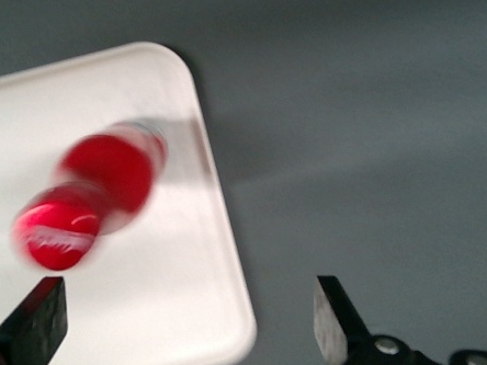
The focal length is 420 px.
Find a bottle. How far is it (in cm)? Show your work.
Pixel: (103, 180)
Endpoints: (57, 167), (128, 221)
Size in pixels = sqrt((128 - 57)**2 + (221 - 167)**2) = 89 px
Physical size ~ 4.6 cm
Distance = focal length * physical size / size in pixels = 420 * 4.6 / 89 = 21.7 cm
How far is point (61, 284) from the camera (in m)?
0.137
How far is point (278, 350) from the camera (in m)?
0.355
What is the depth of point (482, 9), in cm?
32.1
